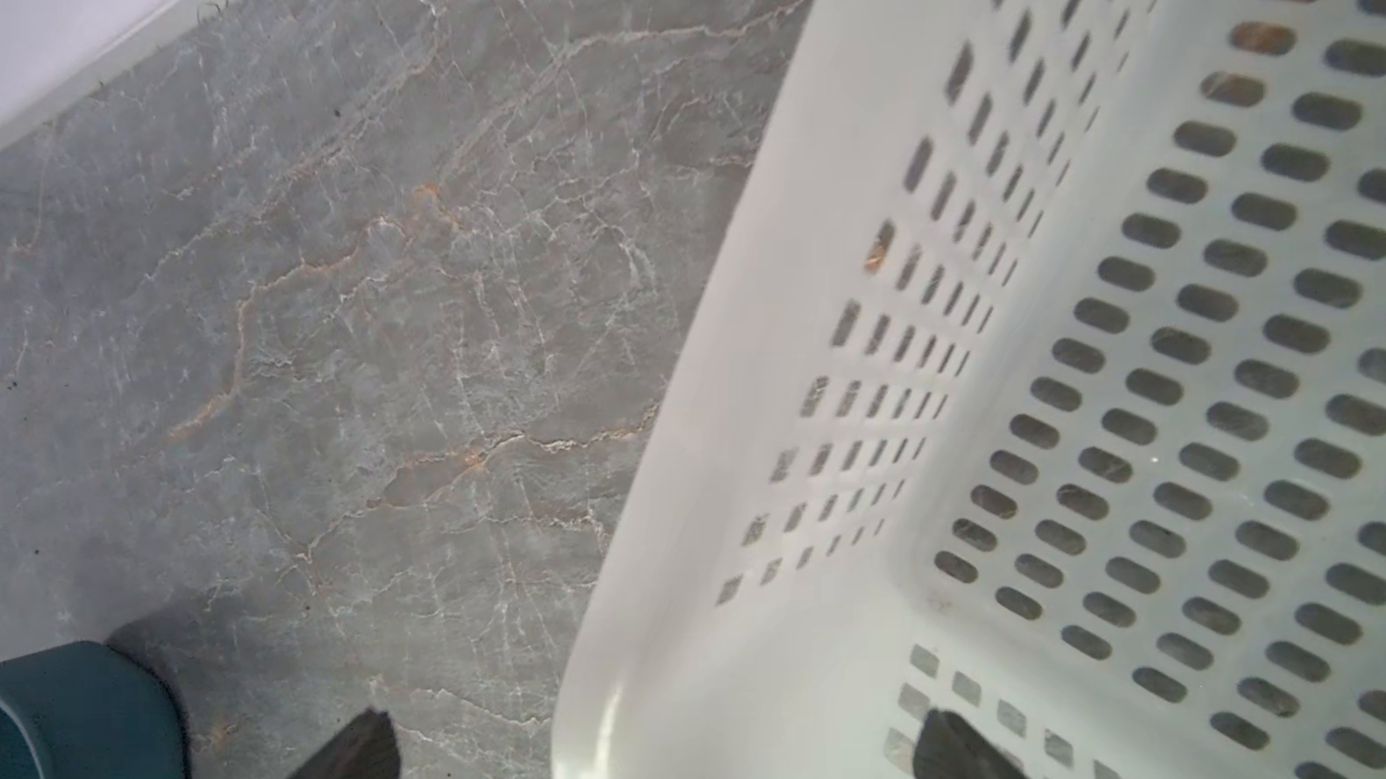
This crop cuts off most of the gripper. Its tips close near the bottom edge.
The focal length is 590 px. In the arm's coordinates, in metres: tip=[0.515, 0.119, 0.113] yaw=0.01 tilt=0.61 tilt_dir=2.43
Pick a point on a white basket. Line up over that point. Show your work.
White basket: pixel (1115, 528)
Where the gripper would land: (647, 745)
Error right in the image ~ 0.077 m
Error up in the image ~ 0.019 m
Image right, in the arm's axes = (cos(yaw), sin(yaw)) = (cos(0.01), sin(0.01)) = (1.000, 0.010)
Image up, in the arm's axes = (-sin(yaw), cos(yaw)) = (-0.010, 1.000)
Move = error right * image right + error up * image up = 0.077 * (1.000, 0.010) + 0.019 * (-0.010, 1.000) = (0.077, 0.020) m
Goal = tip + move = (0.515, 0.119) + (0.077, 0.020) = (0.592, 0.139) m
Length of the move = sqrt(0.077**2 + 0.020**2) = 0.080 m
Lined up before the move (within 0.02 m)? 0.080 >= 0.02, so no
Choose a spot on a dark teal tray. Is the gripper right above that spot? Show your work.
Dark teal tray: pixel (68, 773)
Where the gripper would land: (647, 745)
Error right in the image ~ -0.366 m
Error up in the image ~ -0.146 m
Image right, in the arm's axes = (cos(yaw), sin(yaw)) = (cos(0.01), sin(0.01)) = (1.000, 0.010)
Image up, in the arm's axes = (-sin(yaw), cos(yaw)) = (-0.010, 1.000)
Move = error right * image right + error up * image up = -0.366 * (1.000, 0.010) + (-0.146) * (-0.010, 1.000) = (-0.365, -0.150) m
Goal = tip + move = (0.515, 0.119) + (-0.365, -0.150) = (0.150, -0.031) m
Length of the move = sqrt((-0.365)**2 + (-0.150)**2) = 0.395 m
Lined up (within 0.02 m)? 0.395 >= 0.02, so no
